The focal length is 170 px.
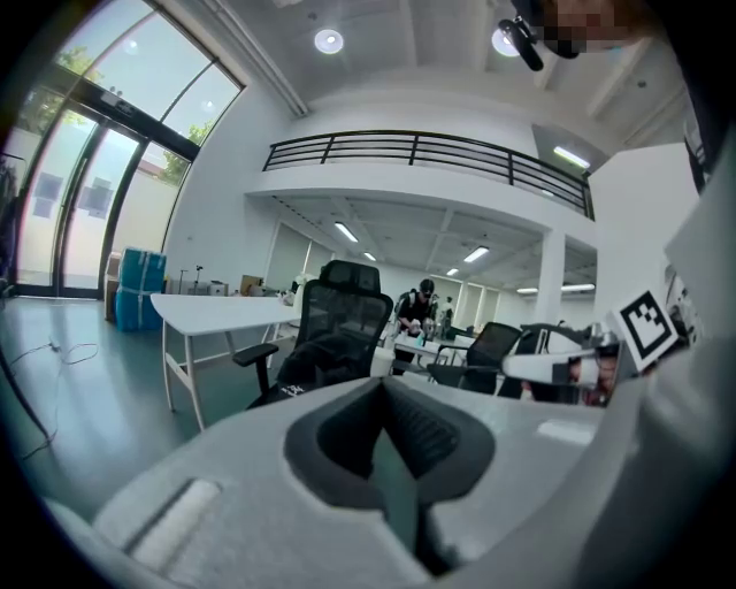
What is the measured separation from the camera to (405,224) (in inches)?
148.23

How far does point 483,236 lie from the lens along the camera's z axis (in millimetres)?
3264

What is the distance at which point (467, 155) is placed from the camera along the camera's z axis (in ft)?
7.025

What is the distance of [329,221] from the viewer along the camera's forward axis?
14.989 feet

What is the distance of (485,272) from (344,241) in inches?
189.96

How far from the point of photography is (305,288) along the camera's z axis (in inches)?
39.97

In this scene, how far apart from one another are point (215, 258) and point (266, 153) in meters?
2.647

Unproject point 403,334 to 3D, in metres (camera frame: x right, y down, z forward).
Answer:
(0.388, 0.586, 2.363)

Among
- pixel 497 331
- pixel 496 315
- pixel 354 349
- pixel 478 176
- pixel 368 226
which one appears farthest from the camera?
pixel 496 315

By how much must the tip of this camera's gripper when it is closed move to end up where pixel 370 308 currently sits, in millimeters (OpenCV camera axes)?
(-33, 45, 909)

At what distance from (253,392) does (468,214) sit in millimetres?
3629

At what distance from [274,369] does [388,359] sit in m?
1.253

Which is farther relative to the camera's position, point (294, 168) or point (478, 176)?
point (294, 168)

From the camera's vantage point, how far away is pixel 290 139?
2985mm

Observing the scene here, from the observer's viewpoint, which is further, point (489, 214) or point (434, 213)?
point (434, 213)

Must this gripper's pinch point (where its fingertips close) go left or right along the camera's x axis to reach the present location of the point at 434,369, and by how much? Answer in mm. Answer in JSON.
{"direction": "right", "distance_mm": 543}

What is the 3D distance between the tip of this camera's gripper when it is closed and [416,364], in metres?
2.445

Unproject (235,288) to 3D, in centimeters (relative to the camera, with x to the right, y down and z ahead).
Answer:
(-322.2, -9.2, 337.1)

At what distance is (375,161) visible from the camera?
2.507 m

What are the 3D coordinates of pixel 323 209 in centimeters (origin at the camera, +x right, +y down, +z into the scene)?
(-127.3, -203.9, 397.2)

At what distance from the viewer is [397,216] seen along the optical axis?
3.518 meters

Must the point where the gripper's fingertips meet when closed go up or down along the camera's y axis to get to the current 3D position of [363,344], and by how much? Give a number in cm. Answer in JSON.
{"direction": "down", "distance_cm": 24.5}

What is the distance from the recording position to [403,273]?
5.546 meters

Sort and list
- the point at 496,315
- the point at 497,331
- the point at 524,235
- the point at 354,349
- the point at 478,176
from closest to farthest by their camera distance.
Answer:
the point at 354,349, the point at 497,331, the point at 478,176, the point at 524,235, the point at 496,315

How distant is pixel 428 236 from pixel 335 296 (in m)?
3.619

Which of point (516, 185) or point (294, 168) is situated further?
point (294, 168)

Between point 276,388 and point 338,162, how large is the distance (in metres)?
3.404
